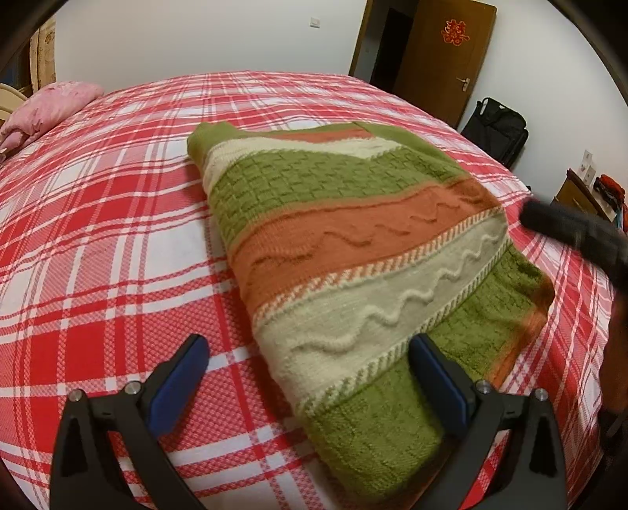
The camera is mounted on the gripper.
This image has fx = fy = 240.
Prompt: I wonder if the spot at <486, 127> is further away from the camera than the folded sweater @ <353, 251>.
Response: Yes

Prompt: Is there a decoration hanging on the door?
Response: Yes, there is a red decoration on the door.

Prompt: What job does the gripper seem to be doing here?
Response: Handling or folding a knitted item

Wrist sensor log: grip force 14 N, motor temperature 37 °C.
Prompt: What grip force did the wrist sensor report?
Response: 14 N

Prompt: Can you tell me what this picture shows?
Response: A gripper with dark fingers reaches over a bed with checked covers, where a folded striped knit item lies, with a door and a black bag in the background.

